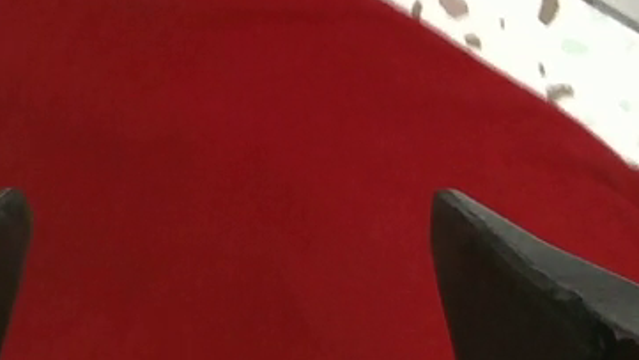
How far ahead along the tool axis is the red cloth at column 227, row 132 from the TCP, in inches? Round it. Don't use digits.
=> Four inches
